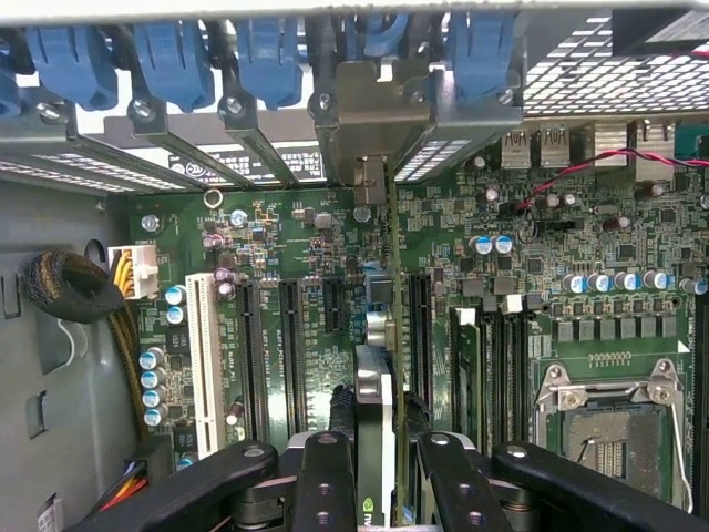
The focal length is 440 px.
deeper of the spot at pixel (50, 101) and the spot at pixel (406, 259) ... The spot at pixel (406, 259)
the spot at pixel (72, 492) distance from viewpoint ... 0.167 m
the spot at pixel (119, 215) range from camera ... 0.204 m
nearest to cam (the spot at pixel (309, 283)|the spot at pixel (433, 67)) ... The spot at pixel (433, 67)
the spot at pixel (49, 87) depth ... 0.085 m
